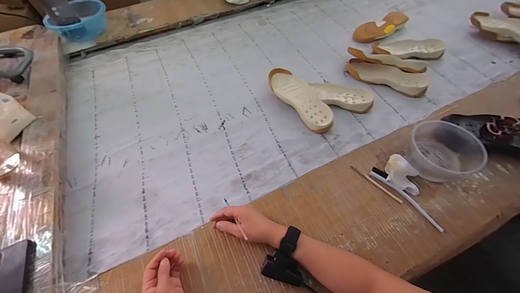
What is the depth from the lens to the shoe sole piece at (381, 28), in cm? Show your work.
Opposite edges: (353, 39), (408, 16)
Physical size across the view ≈ 23.5 cm
Size in the image = √((408 - 353)² + (39 - 16)²) = 60 px
Focal length ≈ 230 px
Distance from the camera = focal length · physical size / size in the image = 230 · 23.5 / 60 = 90.1 cm
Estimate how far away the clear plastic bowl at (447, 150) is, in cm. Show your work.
Opposite edges: (406, 155), (488, 155)
Physical size across the view ≈ 17.8 cm
Size in the image = 488 - 406 = 82 px
Distance from the camera = focal length · physical size / size in the image = 230 · 17.8 / 82 = 49.9 cm
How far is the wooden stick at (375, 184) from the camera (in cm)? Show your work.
Opposite edges: (350, 165), (402, 203)
Physical size across the view ≈ 14.5 cm
Size in the image = √((402 - 350)² + (203 - 165)²) = 64 px
Distance from the camera = focal length · physical size / size in the image = 230 · 14.5 / 64 = 52.1 cm
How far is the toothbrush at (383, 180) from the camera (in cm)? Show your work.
Opposite edges: (370, 170), (444, 229)
Physical size across the view ≈ 20.1 cm
Size in the image = √((444 - 370)² + (229 - 170)²) = 95 px
Distance from the camera = focal length · physical size / size in the image = 230 · 20.1 / 95 = 48.7 cm
